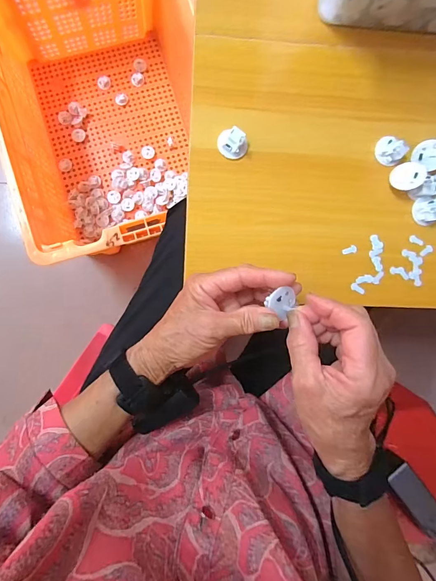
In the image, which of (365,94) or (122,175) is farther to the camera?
(122,175)

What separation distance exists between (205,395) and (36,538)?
0.785ft

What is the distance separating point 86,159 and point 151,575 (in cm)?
81.9

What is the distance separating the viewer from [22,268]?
0.814 m

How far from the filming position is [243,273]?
0.298 metres

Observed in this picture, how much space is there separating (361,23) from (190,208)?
11.27 inches

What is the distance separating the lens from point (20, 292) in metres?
0.818

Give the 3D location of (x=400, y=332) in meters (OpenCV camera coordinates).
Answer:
(0.544, 0.118, 1.073)

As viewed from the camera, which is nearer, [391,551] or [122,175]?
[391,551]

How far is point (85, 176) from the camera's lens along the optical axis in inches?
30.81

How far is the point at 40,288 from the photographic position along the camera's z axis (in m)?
0.835

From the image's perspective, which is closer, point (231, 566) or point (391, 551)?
point (231, 566)

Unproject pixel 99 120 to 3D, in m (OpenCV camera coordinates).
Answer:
(-0.306, -0.440, 0.779)

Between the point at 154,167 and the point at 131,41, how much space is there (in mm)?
343

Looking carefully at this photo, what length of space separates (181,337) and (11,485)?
188 mm

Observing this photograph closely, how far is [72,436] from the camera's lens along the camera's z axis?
0.293 m

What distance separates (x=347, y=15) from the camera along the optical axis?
0.352 meters

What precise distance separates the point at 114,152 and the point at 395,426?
0.888m

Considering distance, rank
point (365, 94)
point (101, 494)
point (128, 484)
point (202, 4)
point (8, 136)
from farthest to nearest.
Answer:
point (8, 136) → point (365, 94) → point (202, 4) → point (128, 484) → point (101, 494)

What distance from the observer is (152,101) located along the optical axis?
0.813 metres

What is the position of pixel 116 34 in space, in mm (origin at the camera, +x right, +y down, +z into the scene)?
(-259, -648, 753)

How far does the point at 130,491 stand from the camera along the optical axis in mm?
262

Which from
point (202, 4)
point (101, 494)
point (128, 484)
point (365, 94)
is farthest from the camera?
point (365, 94)
